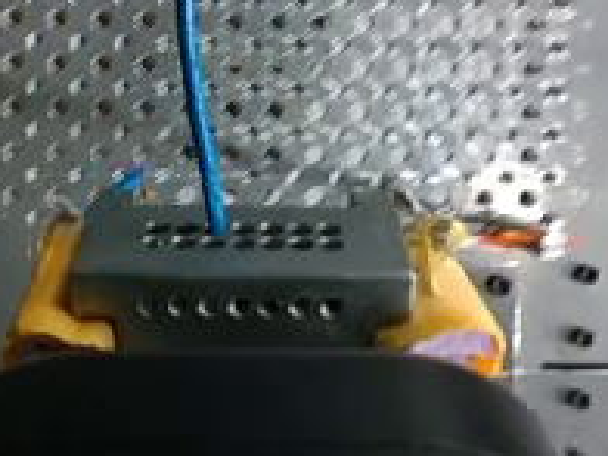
Compute the depth of the surface at column 100, row 296 in camera coordinates. Answer: 125mm
What is the depth value of the surface at column 590, row 327? Answer: 462mm
The surface at column 590, row 327 is how far from the surface at column 299, row 23? Answer: 202mm
Quick one: depth of the surface at column 255, row 29? Answer: 429mm
